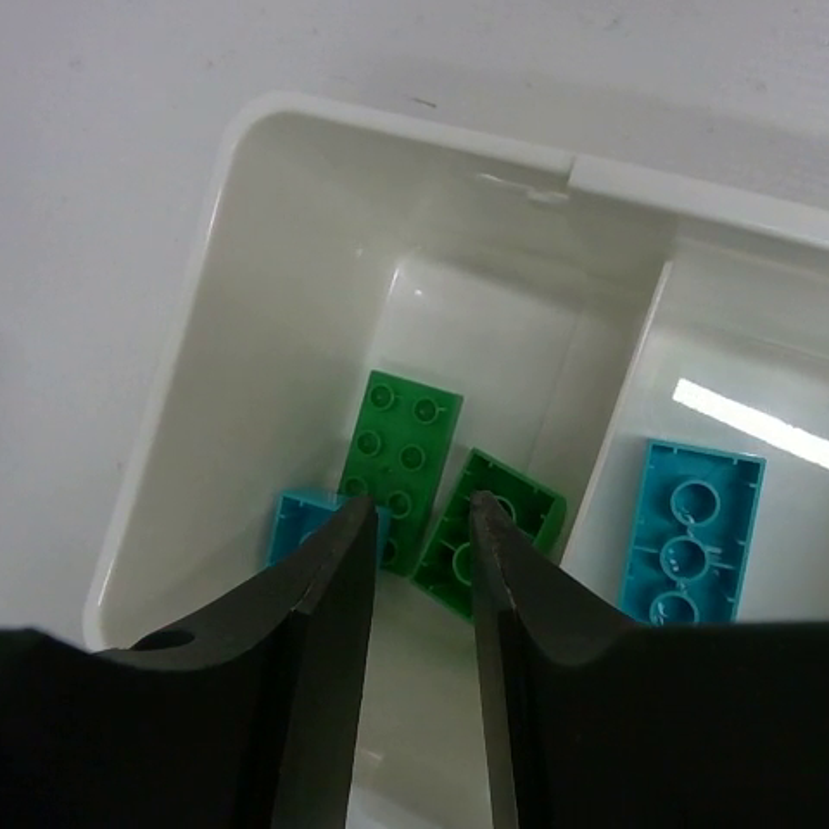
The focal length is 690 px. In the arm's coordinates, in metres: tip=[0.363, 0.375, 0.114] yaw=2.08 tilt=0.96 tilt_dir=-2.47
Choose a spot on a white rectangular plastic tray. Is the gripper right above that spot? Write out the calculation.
White rectangular plastic tray: at (605, 306)
Where the gripper would land: (489, 492)
Error right in the picture ≈ 0.040 m
Error up in the picture ≈ 0.059 m
Picture right, in the arm's axes = (cos(yaw), sin(yaw)) = (cos(2.08), sin(2.08)) = (-0.487, 0.873)
Picture up, in the arm's axes = (-sin(yaw), cos(yaw)) = (-0.873, -0.487)
Move = error right × picture right + error up × picture up = 0.040 × (-0.487, 0.873) + 0.059 × (-0.873, -0.487) = (-0.071, 0.006) m
Goal = tip + move = (0.363, 0.375) + (-0.071, 0.006) = (0.292, 0.381) m
Distance to move = √((-0.071)² + 0.006²) = 0.071 m
Lined up (within 0.02 m)? 0.071 ≥ 0.02, so no
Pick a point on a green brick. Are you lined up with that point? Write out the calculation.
Green brick: at (405, 427)
Where the gripper would land: (489, 492)
Error right in the picture ≈ -0.026 m
Error up in the picture ≈ 0.021 m
Picture right, in the arm's axes = (cos(yaw), sin(yaw)) = (cos(2.08), sin(2.08)) = (-0.487, 0.873)
Picture up, in the arm's axes = (-sin(yaw), cos(yaw)) = (-0.873, -0.487)
Move = error right × picture right + error up × picture up = -0.026 × (-0.487, 0.873) + 0.021 × (-0.873, -0.487) = (-0.006, -0.033) m
Goal = tip + move = (0.363, 0.375) + (-0.006, -0.033) = (0.357, 0.342) m
Distance to move = √((-0.006)² + (-0.033)²) = 0.034 m
Lined up (within 0.02 m)? 0.034 ≥ 0.02, so no
